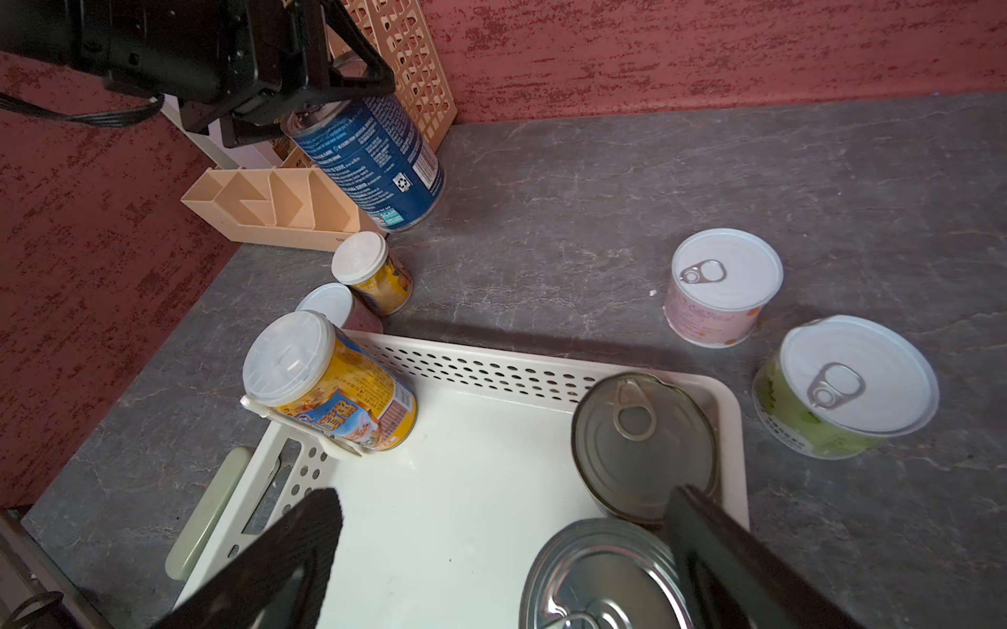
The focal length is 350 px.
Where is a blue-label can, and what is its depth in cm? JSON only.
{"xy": [362, 138], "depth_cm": 26.1}
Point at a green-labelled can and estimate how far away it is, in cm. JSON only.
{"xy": [844, 391], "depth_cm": 21.8}
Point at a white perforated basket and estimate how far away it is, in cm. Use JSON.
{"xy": [456, 503], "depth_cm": 30.1}
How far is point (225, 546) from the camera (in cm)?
26.4
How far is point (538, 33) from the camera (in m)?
0.493
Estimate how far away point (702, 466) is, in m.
0.178
